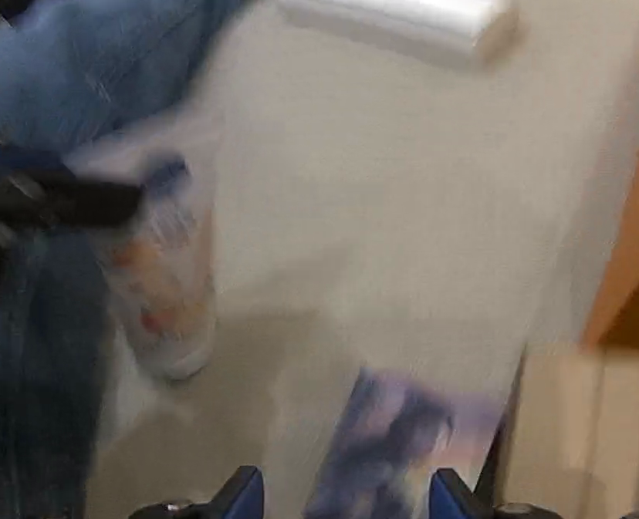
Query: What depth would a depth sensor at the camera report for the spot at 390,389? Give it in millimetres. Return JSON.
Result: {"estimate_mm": 221}
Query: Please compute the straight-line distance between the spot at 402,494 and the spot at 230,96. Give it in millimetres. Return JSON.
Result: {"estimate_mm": 254}
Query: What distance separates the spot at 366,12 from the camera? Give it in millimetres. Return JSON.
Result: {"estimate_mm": 333}
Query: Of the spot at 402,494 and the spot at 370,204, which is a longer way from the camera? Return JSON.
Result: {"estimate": "spot at 370,204"}
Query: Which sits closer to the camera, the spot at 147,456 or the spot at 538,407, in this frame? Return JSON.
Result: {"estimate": "spot at 538,407"}
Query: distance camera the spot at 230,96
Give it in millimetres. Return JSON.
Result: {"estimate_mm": 347}
